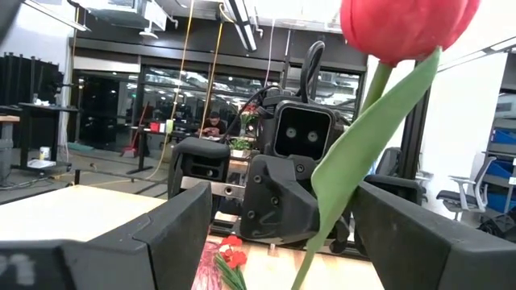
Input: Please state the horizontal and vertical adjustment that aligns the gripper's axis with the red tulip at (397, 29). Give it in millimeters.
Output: right by 25 mm / up by 61 mm
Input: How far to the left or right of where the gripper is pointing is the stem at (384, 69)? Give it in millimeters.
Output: right by 28 mm
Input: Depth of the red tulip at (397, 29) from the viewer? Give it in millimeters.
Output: 66 mm
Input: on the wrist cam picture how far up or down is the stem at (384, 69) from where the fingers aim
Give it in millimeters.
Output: up by 51 mm
